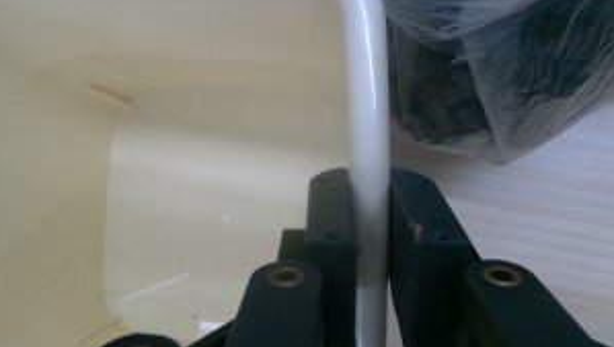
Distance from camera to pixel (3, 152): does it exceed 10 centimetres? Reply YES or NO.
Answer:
YES
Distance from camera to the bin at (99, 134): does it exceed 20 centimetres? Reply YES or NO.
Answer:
YES
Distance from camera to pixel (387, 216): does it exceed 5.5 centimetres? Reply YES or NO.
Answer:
YES
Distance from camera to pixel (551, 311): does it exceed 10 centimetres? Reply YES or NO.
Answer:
NO
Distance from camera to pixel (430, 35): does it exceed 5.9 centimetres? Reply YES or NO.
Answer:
YES
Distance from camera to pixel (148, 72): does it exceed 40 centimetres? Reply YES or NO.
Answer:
NO
